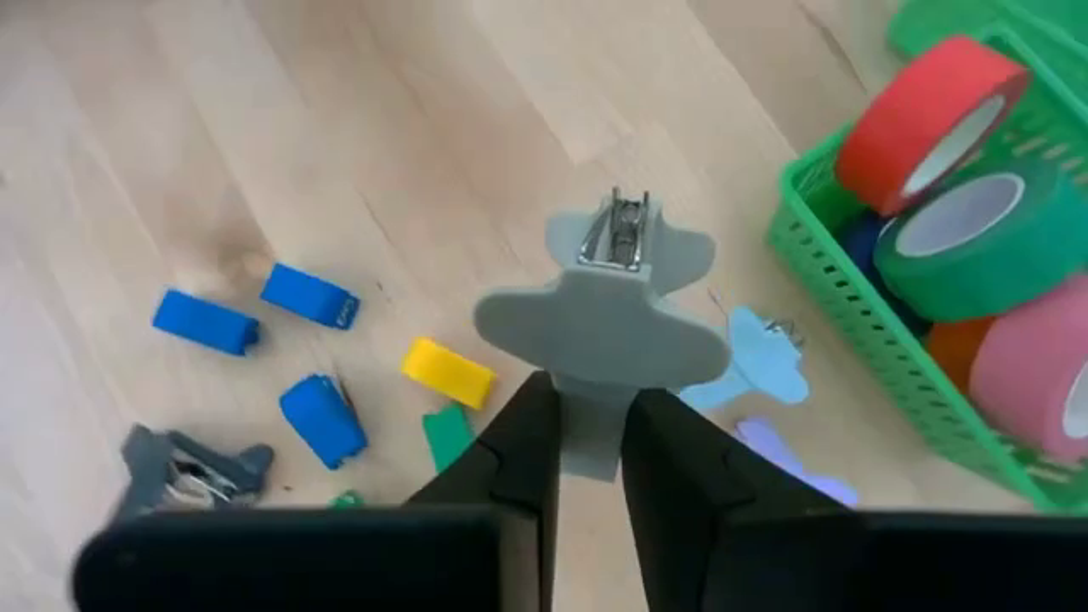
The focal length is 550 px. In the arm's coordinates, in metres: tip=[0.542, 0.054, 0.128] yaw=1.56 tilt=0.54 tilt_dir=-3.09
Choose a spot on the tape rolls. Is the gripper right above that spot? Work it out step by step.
Tape rolls: at (956, 194)
Spot straight below the gripper: (595, 400)
Error right in the picture ≈ 0.142 m
Error up in the picture ≈ 0.077 m
Picture right, in the arm's axes = (cos(yaw), sin(yaw)) = (cos(1.56), sin(1.56)) = (0.011, 1.000)
Picture up, in the arm's axes = (-sin(yaw), cos(yaw)) = (-1.000, 0.011)
Move = error right · picture right + error up · picture up = 0.142 · (0.011, 1.000) + 0.077 · (-1.000, 0.011) = (-0.075, 0.143) m
New position = tip + move = (0.542, 0.054) + (-0.075, 0.143) = (0.467, 0.197) m
Length of the move = √((-0.075)² + 0.143²) = 0.161 m
Lined up (within 0.02 m)? 0.161 ≥ 0.02, so no
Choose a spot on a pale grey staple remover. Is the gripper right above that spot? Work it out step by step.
Pale grey staple remover: at (599, 337)
Spot straight below the gripper: (595, 400)
Error right in the picture ≈ -0.001 m
Error up in the picture ≈ 0.009 m
Picture right, in the arm's axes = (cos(yaw), sin(yaw)) = (cos(1.56), sin(1.56)) = (0.011, 1.000)
Picture up, in the arm's axes = (-sin(yaw), cos(yaw)) = (-1.000, 0.011)
Move = error right · picture right + error up · picture up = -0.001 · (0.011, 1.000) + 0.009 · (-1.000, 0.011) = (-0.009, -0.001) m
New position = tip + move = (0.542, 0.054) + (-0.009, -0.001) = (0.533, 0.053) m
Length of the move = √((-0.009)² + (-0.001)²) = 0.009 m
Lined up (within 0.02 m)? 0.009 < 0.02, so yes
